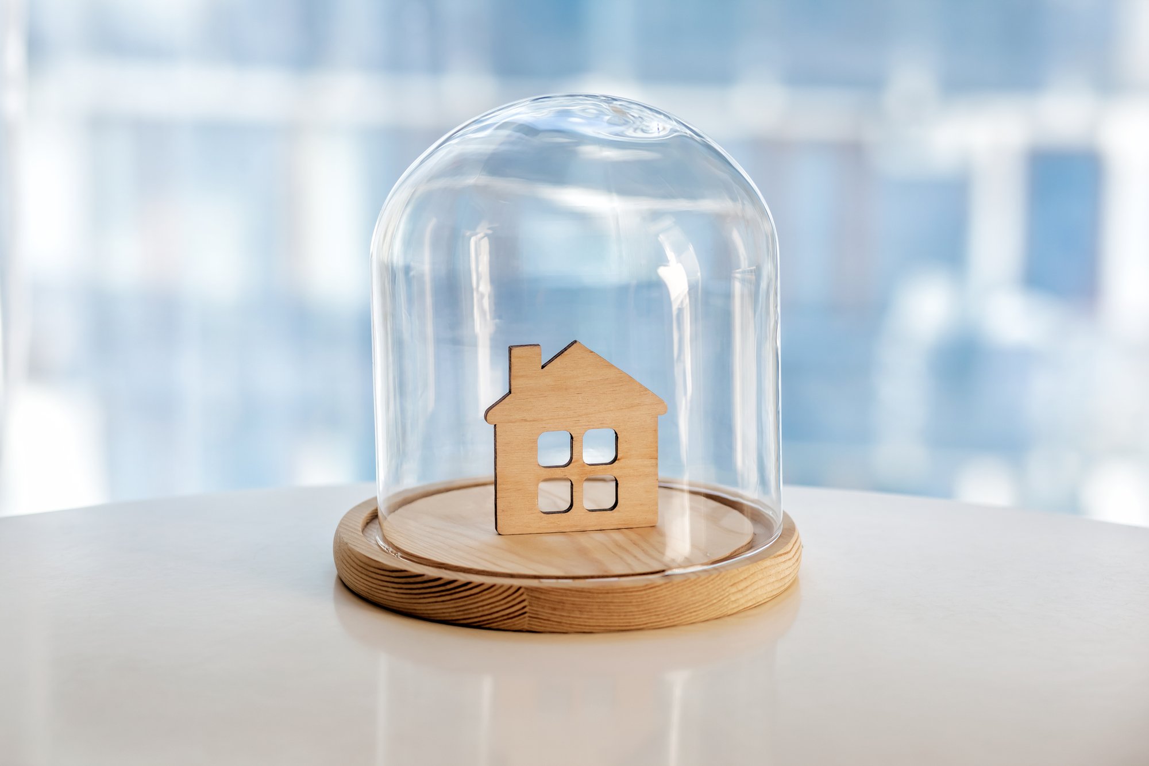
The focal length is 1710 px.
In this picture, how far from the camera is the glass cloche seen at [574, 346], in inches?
It's about 21in away.
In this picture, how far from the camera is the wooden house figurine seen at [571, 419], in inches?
It's about 21in away.
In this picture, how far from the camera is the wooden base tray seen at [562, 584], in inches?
It's about 18in away.
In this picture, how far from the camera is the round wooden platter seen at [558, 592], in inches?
It's about 18in away.
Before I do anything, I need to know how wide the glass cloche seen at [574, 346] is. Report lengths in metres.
Probably around 0.13m.
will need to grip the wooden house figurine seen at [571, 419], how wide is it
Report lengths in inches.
It's about 2in across.
